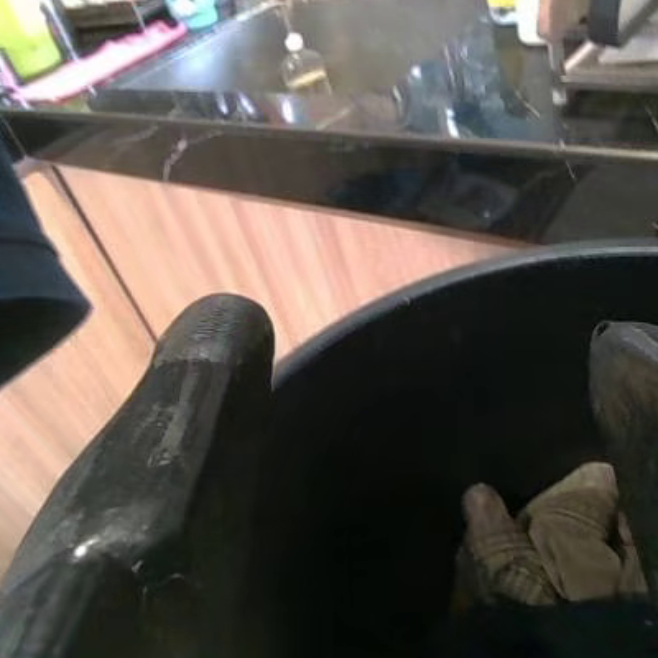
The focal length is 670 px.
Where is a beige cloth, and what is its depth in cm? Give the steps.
Pixel: (568, 550)
Opposite edges: (538, 495), (552, 603)
Size in pixels = √((552 - 538)² + (603 - 495)²) = 109 px
Physical size ≈ 5.1 cm
Depth = focal length × physical size / size in pixels = 670 × 5.1 / 109 = 31.3 cm
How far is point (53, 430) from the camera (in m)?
1.16
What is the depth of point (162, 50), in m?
1.12
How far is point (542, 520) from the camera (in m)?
0.32
